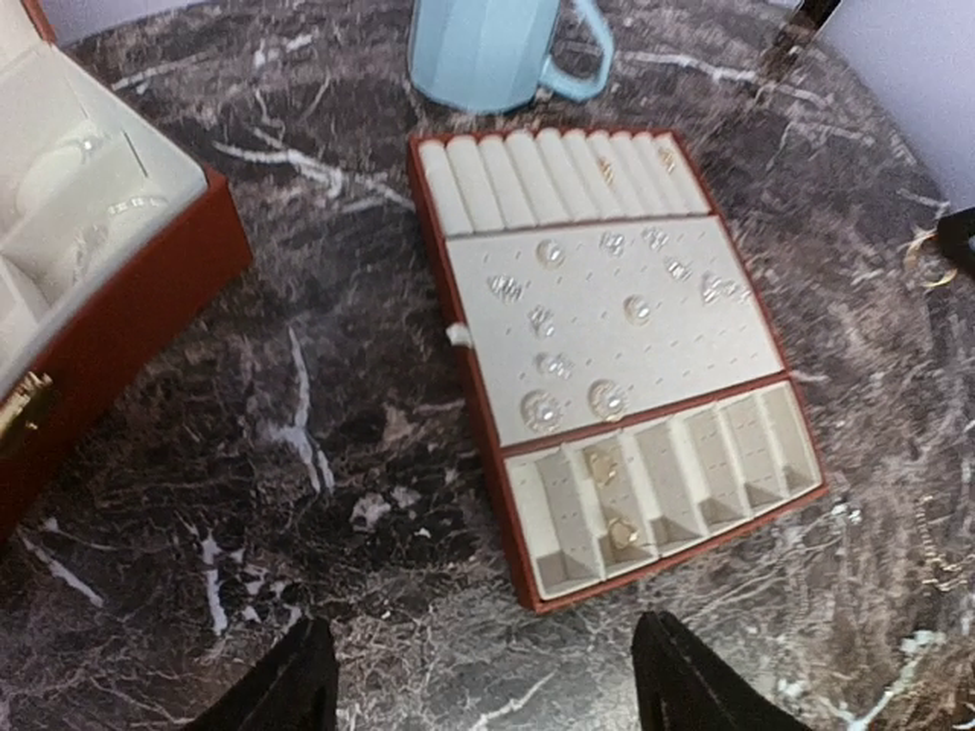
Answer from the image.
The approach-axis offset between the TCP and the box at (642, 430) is 0.11 m.
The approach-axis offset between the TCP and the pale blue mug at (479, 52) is 0.22 m.
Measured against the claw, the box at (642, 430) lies right.
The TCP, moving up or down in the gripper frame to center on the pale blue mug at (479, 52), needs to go 0.14 m up.
